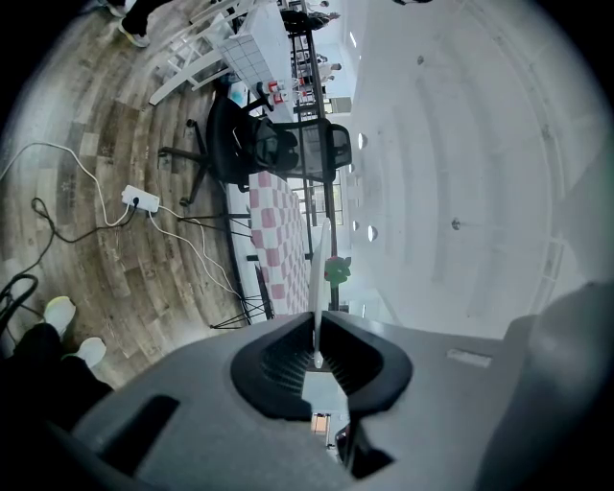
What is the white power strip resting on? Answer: The white power strip is on the wood-look floor.
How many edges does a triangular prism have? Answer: Nine edges
Can you tell how far point (279, 175) is from the camera? No need to be exact. Write numbers in words. Answer: one hundred seven centimetres
What distance separates the point seen at (335, 269) from the camera? No need to be exact. Write numbers in words. Answer: eighteen centimetres
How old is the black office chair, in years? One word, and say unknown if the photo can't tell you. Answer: Unknown
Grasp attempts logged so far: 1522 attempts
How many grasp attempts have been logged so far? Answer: 1522 grasp attempts have been logged so far.
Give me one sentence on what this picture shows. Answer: A sideways fisheye view from a gripper shows an indoor room with a wood-look floor, a black office chair, a table with a pink and white checkered cloth, and a white ceiling.
